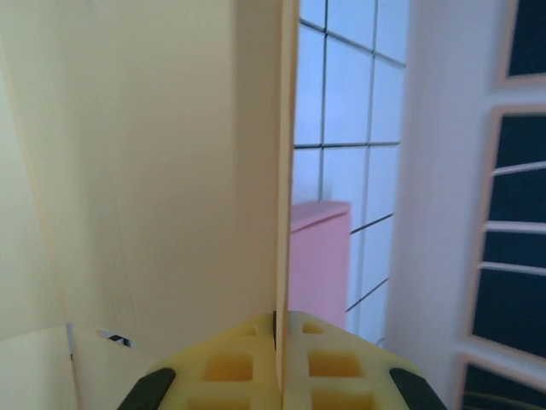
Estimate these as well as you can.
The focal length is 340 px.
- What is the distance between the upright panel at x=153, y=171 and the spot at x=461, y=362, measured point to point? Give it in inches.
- About 21.6 in.
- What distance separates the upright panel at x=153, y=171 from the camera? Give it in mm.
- Depth: 120 mm.
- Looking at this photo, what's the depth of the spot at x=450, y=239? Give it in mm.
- Maybe 476 mm.
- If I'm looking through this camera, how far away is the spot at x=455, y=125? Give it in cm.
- About 44.9 cm from the camera.
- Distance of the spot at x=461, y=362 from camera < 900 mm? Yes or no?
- Yes.
